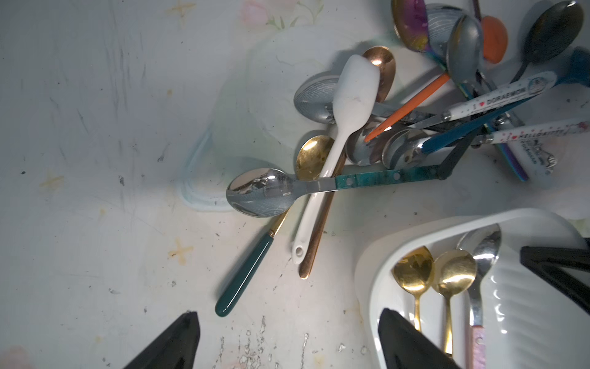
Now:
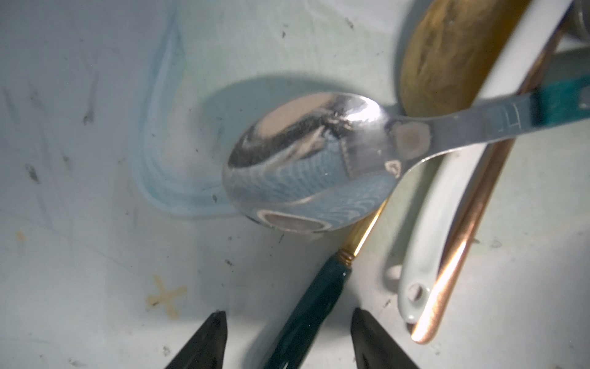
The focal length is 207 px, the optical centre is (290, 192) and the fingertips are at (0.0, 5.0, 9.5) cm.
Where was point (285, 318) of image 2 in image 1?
[241, 263]
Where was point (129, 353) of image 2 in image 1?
[150, 285]
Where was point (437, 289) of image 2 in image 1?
[309, 252]
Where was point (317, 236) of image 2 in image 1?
[260, 224]
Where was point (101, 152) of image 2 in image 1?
[162, 175]
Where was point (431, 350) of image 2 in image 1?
[308, 284]
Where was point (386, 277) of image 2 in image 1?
[289, 246]
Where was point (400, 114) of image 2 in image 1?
[295, 178]
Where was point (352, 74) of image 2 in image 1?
[278, 160]
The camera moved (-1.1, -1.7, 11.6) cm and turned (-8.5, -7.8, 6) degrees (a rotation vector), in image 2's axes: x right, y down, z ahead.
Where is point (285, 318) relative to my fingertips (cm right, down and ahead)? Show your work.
Match in image 1: (241, 263)
Lens distortion: small
Without the rotation = (241, 263) rotated by (8.5, 7.8, -6) degrees = (277, 232)
Shift in y = 232 - 318 = -86 px
Pixels from centre = 232 - 192 = 40 px
Depth = (focal length * move down - pixels from centre * move ahead) / shift = (207 * (-1.7) - 40 * 11.6) / (-86) = (-351.9 - 464) / (-86) = -815.9 / (-86) = 9.5 cm
Right of the camera ~ -0.2 cm
Down from the camera ~ 5.4 cm
From the fingertips = (right, down, depth) - fingertips = (-0.2, 5.4, 9.5) - (0.0, 5.0, 9.5) = (-0.2, 0.4, 0.0) cm
If I closed now, would that point be between the fingertips? yes
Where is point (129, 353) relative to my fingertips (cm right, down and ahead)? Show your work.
Match in image 1: (150, 285)
Lens distortion: small
Without the rotation = (150, 285) rotated by (8.5, 7.8, -6) degrees = (201, 256)
Shift in y = 256 - 353 = -97 px
Pixels from centre = 256 - 192 = 64 px
Depth = (focal length * move down - pixels from centre * move ahead) / shift = (207 * (-1.7) - 64 * 11.6) / (-97) = (-351.9 - 742.4) / (-97) = -1094.3 / (-97) = 11.3 cm
Right of the camera ~ -8.8 cm
Down from the camera ~ 8.3 cm
From the fingertips = (right, down, depth) - fingertips = (-8.8, 8.3, 11.3) - (0.0, 5.0, 9.5) = (-8.8, 3.3, 1.8) cm
If I closed now, would that point be between the fingertips? no
